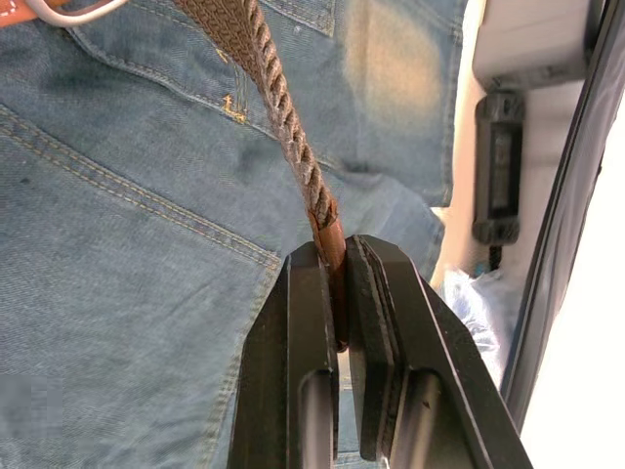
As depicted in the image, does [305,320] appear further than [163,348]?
No

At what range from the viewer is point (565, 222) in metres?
0.411

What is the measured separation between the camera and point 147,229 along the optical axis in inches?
8.47

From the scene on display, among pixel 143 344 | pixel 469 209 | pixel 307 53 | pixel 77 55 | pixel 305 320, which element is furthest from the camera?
pixel 469 209

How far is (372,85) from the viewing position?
1.144ft

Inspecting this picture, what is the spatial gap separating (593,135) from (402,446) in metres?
0.467

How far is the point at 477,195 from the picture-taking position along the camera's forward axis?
540 millimetres

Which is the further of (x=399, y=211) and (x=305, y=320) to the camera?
(x=399, y=211)

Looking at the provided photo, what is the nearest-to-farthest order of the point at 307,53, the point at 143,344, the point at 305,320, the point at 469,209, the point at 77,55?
the point at 305,320
the point at 77,55
the point at 143,344
the point at 307,53
the point at 469,209

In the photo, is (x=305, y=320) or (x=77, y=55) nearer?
(x=305, y=320)

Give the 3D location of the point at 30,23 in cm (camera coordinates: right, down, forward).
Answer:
(-11.9, -8.9, 16.4)

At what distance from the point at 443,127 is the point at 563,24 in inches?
7.17

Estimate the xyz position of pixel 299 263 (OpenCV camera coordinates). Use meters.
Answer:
(-0.002, 0.006, 0.080)

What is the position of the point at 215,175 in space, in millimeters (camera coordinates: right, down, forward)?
(-59, -35, 239)

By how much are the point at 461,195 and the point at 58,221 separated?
464 mm

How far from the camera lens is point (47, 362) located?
185 mm

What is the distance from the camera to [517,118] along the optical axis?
1.768ft

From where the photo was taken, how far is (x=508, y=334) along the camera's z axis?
1.407 ft

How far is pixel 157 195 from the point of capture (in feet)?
0.708

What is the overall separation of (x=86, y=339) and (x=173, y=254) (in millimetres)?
62

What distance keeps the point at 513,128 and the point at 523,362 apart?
0.321 m

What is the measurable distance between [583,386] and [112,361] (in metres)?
0.602

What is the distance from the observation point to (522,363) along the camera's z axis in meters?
0.408
